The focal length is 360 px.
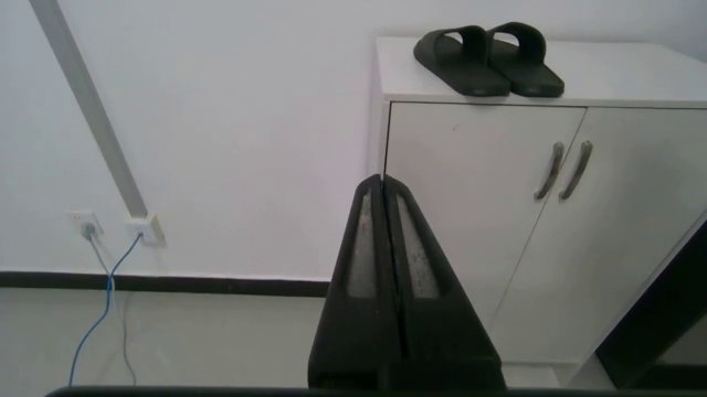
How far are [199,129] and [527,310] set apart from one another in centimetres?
64.6

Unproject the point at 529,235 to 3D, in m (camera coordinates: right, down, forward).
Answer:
(0.246, 0.043, 0.488)

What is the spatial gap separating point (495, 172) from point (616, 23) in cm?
37.3

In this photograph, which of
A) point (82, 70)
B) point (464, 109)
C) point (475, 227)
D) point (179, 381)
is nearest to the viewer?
point (464, 109)

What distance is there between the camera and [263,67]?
577mm

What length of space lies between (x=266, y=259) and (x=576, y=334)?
64.4 centimetres

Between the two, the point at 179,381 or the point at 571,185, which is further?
the point at 179,381

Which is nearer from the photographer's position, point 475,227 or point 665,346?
point 475,227

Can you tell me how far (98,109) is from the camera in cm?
61.3

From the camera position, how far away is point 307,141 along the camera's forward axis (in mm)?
654

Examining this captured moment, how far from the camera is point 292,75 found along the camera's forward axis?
0.58 metres

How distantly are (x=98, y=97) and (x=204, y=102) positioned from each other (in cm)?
17.8

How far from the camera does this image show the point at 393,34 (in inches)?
21.70

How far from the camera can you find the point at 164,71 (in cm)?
57.9

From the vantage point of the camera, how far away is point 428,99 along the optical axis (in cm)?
36.5

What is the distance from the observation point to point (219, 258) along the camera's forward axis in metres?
0.84

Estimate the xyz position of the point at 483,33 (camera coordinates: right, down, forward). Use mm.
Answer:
(156, -198, 414)

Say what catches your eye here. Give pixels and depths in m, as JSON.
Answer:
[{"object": "white cabinet", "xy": [464, 189], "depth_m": 0.437}]
